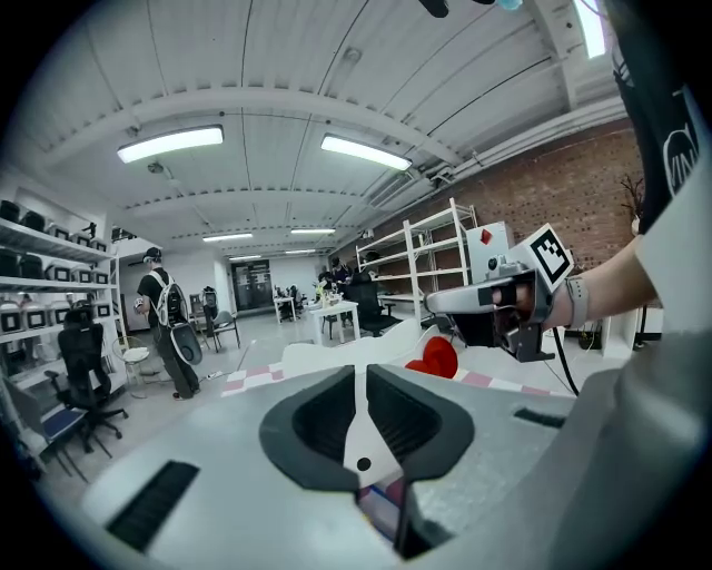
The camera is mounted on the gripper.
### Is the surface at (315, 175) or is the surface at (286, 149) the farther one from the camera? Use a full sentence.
Between the surface at (315, 175) and the surface at (286, 149), the greater distance from the camera belongs to the surface at (315, 175).

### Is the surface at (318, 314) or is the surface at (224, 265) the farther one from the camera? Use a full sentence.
Between the surface at (318, 314) and the surface at (224, 265), the greater distance from the camera belongs to the surface at (224, 265).

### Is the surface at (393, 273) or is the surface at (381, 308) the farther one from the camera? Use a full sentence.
Between the surface at (393, 273) and the surface at (381, 308), the greater distance from the camera belongs to the surface at (393, 273).

